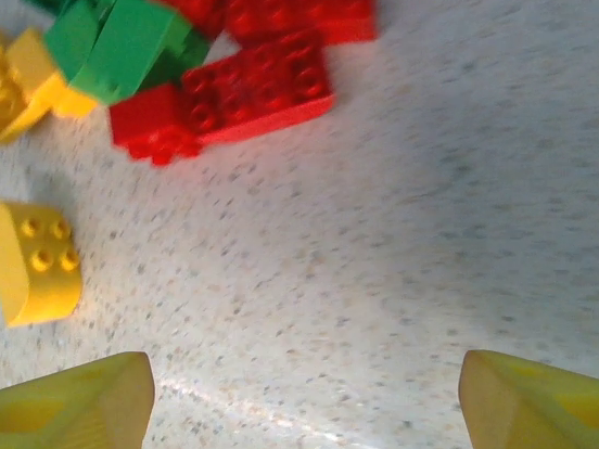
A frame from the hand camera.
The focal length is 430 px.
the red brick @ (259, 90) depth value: 17.1 cm
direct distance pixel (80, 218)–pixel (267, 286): 10.9 cm
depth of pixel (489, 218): 16.4 cm
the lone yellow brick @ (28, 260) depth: 19.1 cm
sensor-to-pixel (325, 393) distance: 17.8 cm
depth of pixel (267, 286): 18.8 cm
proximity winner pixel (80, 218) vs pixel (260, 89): Pixel (260, 89)
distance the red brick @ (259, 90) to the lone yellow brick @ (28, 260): 12.9 cm
